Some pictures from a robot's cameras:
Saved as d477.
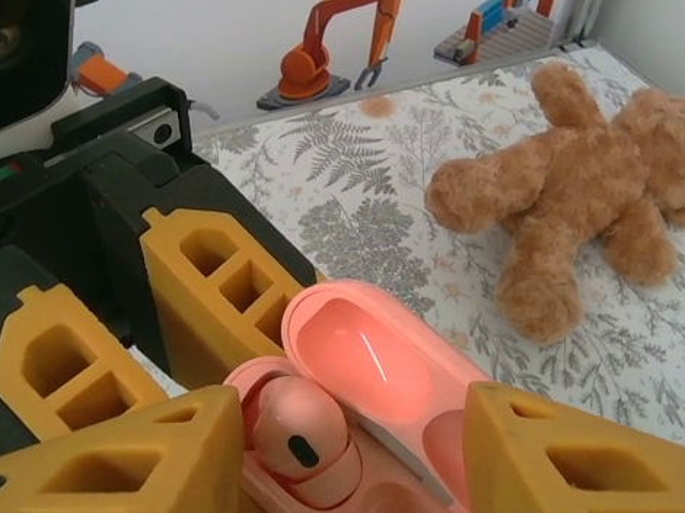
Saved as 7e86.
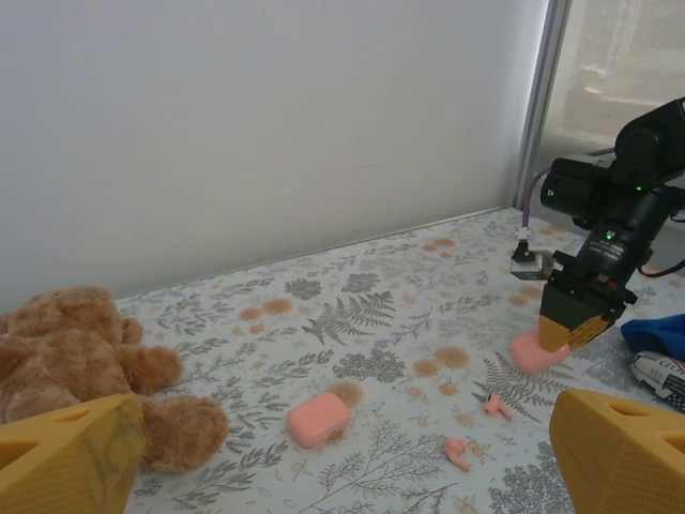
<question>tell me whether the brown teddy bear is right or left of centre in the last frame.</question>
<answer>left</answer>
